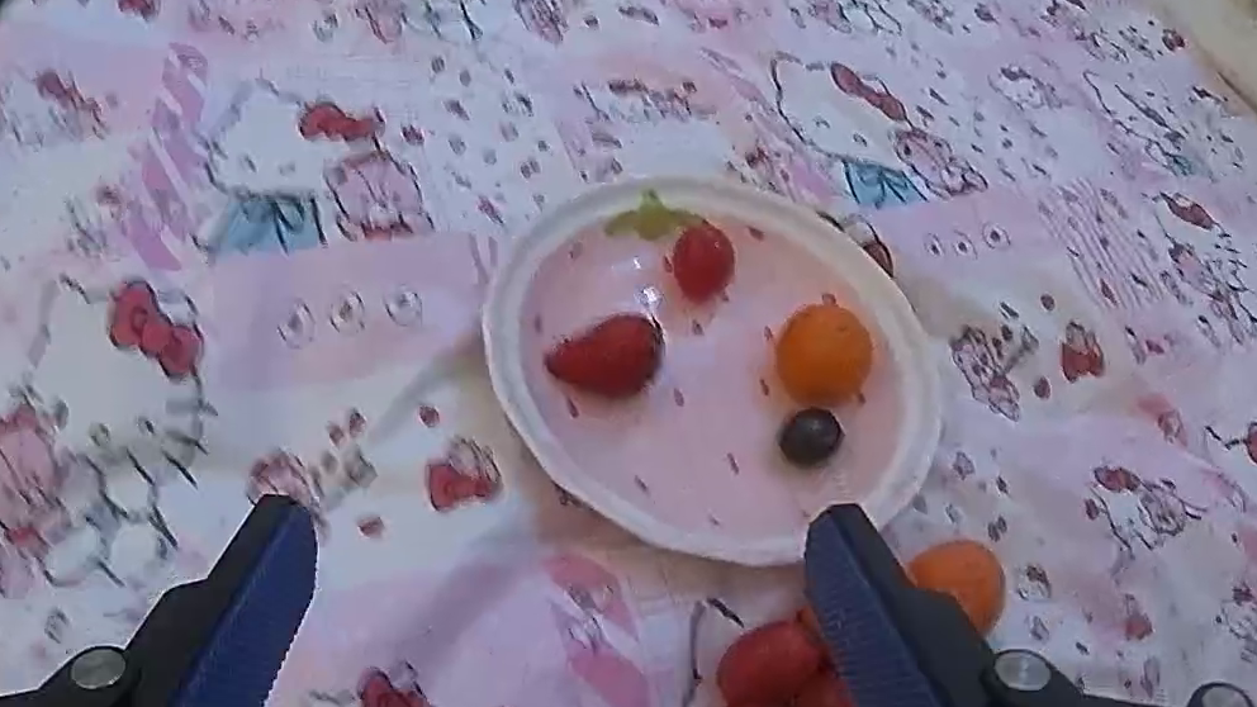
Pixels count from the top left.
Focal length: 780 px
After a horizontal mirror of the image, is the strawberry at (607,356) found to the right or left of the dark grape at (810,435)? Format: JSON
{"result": "right"}
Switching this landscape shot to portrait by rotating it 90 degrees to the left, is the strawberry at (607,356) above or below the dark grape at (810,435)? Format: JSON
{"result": "below"}
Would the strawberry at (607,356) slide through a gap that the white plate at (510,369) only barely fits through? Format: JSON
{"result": "yes"}
